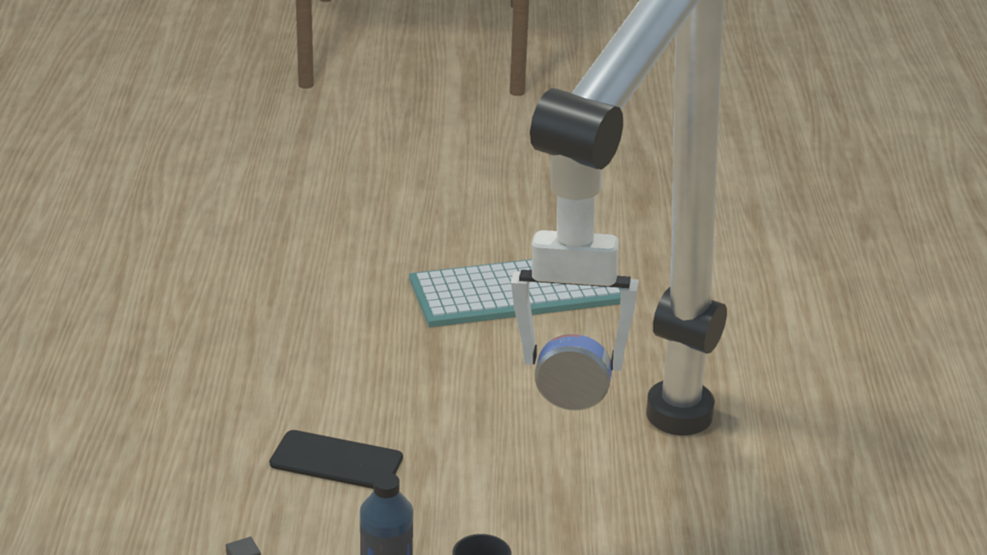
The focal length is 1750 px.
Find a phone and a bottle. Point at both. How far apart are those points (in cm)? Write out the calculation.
Phone: pixel (334, 459), depth ≈ 224.8 cm
Bottle: pixel (386, 519), depth ≈ 200.0 cm
Gap in the image plane ≈ 9.3 cm
Depth gap = 224.8 - 200.0 = 24.8 cm
Distance = √(gap in the image plane² + depth gap²) = √(9.3² + 24.8²) = 26.5 cm
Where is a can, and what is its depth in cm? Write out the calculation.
Location: (573, 372)
Edge pixels: (536, 363), (610, 381)
Span in pixels = √((610 - 536)² + (381 - 363)²) = 76 px
Real span ≈ 8.4 cm
Depth = focal length · real span / span in pixels = 1750 · 8.4 / 76 = 193.4 cm
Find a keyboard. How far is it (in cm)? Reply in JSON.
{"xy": [493, 294], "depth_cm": 256.8}
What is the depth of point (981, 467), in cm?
229.0
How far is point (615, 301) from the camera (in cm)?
257.9
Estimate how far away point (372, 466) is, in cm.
223.7
